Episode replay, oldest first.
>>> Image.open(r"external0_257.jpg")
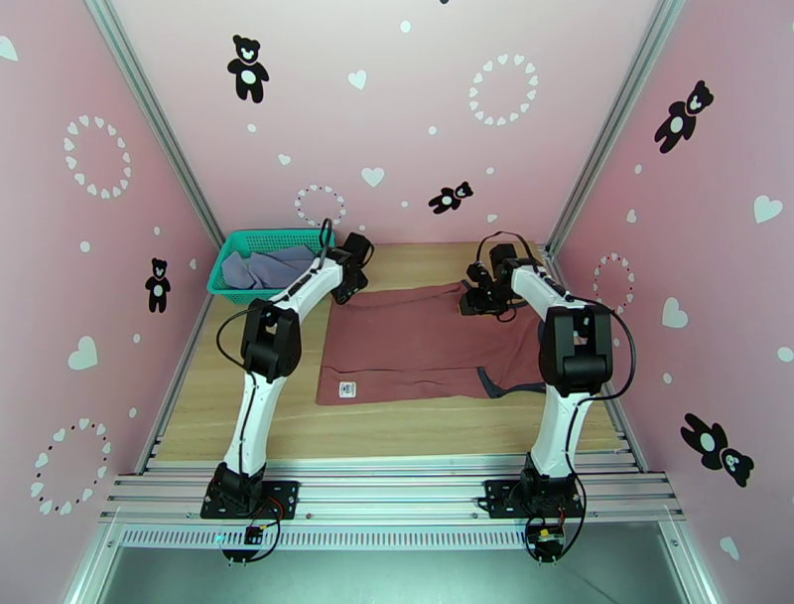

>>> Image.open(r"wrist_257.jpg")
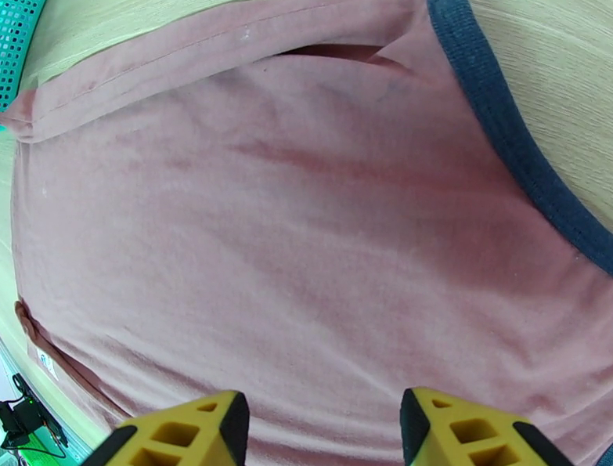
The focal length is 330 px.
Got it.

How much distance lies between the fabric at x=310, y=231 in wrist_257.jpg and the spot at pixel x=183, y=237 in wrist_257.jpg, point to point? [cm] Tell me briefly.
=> They're about 7.2 cm apart.
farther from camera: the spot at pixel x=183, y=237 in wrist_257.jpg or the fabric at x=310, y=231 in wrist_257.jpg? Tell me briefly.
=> My answer is the spot at pixel x=183, y=237 in wrist_257.jpg.
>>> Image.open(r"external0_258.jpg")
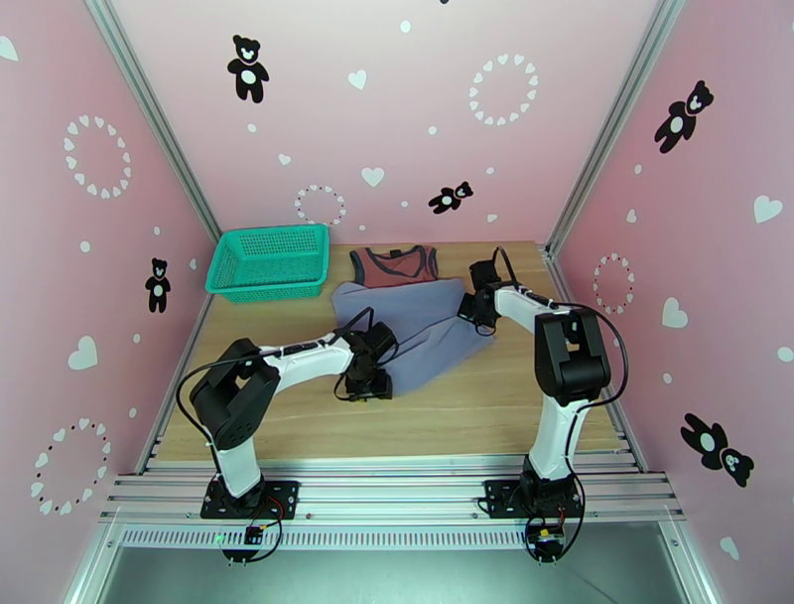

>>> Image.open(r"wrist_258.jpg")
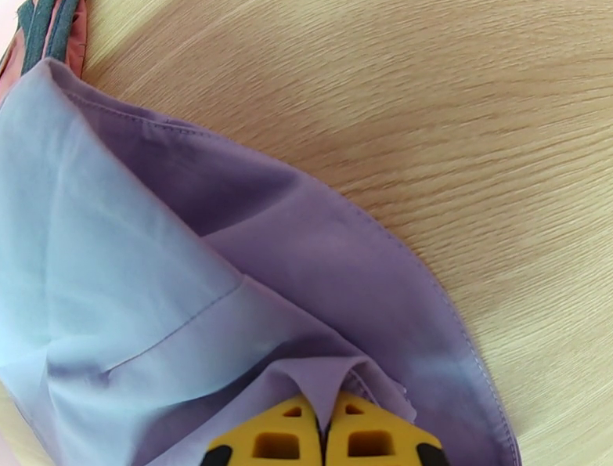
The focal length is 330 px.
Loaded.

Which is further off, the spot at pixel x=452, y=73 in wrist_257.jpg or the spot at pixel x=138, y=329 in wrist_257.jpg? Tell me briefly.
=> The spot at pixel x=138, y=329 in wrist_257.jpg.
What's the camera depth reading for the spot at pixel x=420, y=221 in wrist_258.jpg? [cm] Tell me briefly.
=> I'd estimate 10.1 cm.
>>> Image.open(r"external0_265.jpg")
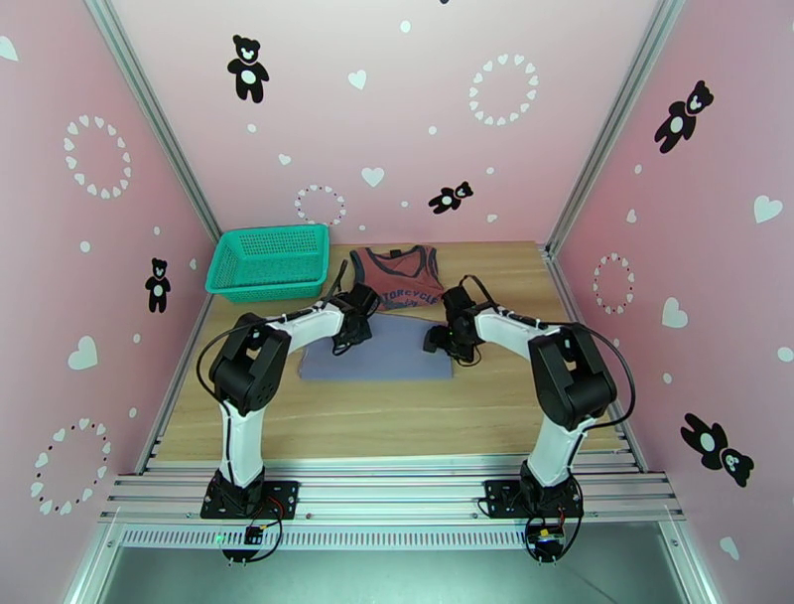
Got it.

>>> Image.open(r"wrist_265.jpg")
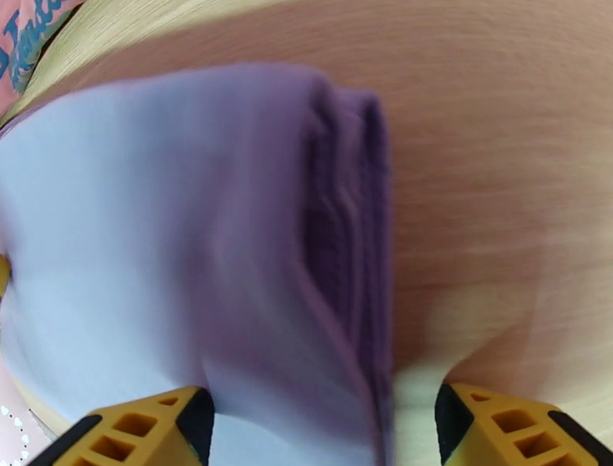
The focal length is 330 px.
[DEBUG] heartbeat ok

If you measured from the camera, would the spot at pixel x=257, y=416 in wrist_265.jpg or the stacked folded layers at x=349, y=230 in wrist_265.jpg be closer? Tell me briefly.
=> The stacked folded layers at x=349, y=230 in wrist_265.jpg.
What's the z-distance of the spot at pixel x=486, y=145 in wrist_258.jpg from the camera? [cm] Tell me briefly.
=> Close to 9.3 cm.
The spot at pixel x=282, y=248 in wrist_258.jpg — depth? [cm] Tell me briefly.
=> I'd estimate 11.0 cm.
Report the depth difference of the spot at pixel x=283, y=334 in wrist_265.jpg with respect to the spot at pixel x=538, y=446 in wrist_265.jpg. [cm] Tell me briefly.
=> by 3.7 cm
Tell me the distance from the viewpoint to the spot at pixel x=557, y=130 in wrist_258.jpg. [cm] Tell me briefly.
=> I'd estimate 8.5 cm.
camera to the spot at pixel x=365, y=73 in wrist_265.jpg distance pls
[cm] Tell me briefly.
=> Roughly 7.0 cm.
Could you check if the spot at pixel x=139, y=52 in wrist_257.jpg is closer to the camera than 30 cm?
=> Yes
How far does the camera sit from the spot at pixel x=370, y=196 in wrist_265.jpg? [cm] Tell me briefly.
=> It's about 7.7 cm away.
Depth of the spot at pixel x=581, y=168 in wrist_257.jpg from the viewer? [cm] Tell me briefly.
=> The camera is 9.9 cm from the spot at pixel x=581, y=168 in wrist_257.jpg.
